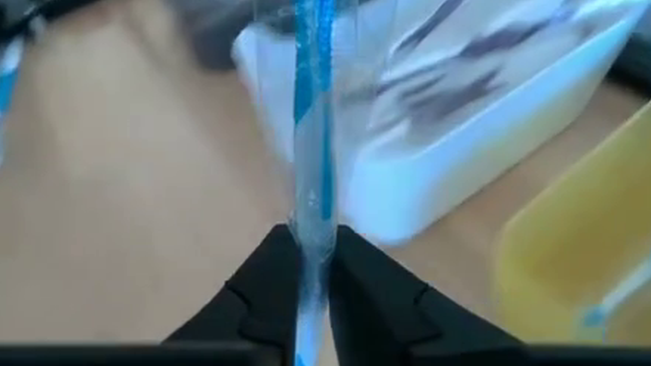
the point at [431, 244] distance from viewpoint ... 27 centimeters.
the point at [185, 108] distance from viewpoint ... 36 centimeters.
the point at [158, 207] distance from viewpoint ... 30 centimeters.
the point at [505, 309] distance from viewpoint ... 21 centimeters.
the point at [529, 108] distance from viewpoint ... 25 centimeters.
